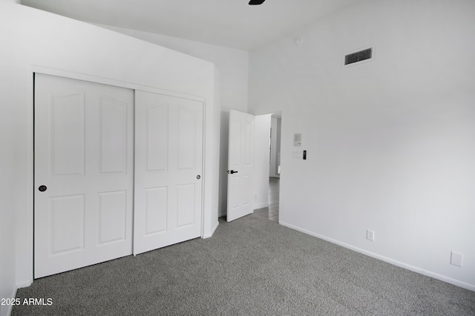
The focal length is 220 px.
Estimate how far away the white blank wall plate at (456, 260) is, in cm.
230.5
